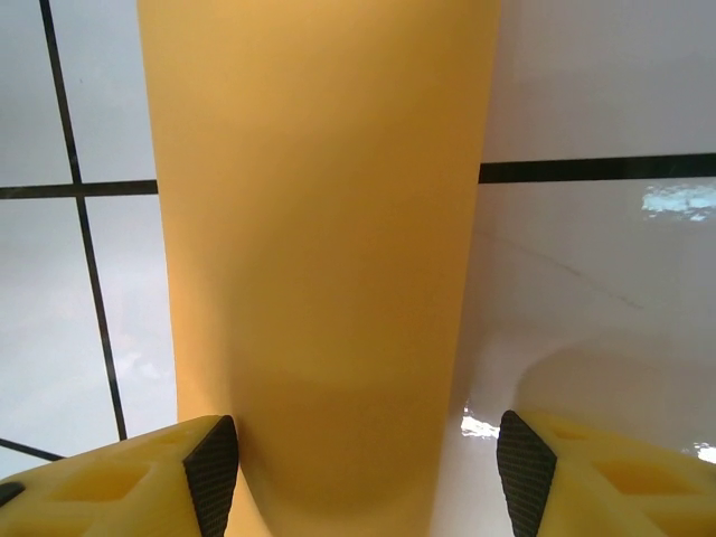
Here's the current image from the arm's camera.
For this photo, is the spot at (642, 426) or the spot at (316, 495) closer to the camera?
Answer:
Of the spot at (642, 426) and the spot at (316, 495), the shallower in depth is the spot at (642, 426).
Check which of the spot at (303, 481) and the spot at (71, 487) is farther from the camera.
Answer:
When the spot at (303, 481) and the spot at (71, 487) are compared by camera distance, the farther is the spot at (303, 481).
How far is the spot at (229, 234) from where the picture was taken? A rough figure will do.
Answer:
In camera coordinates, the spot at (229, 234) has a depth of 0.10 m.
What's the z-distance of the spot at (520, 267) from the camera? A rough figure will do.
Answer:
The camera sees the spot at (520, 267) at a depth of 0.09 m.
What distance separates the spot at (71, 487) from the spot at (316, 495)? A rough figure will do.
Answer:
The real-world distance between the spot at (71, 487) and the spot at (316, 495) is approximately 0.06 m.
